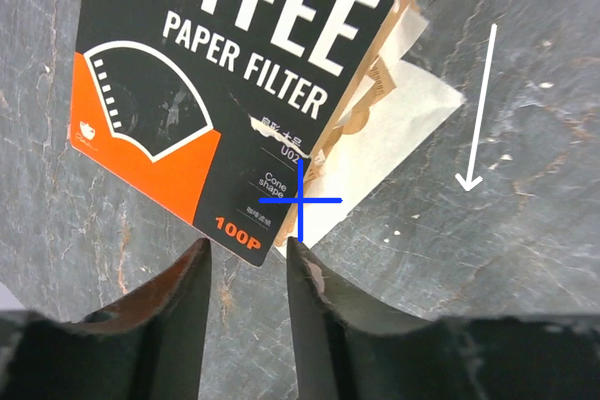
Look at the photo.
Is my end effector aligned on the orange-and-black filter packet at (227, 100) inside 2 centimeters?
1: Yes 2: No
2
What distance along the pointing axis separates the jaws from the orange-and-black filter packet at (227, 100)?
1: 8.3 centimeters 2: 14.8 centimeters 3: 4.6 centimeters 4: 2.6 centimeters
3
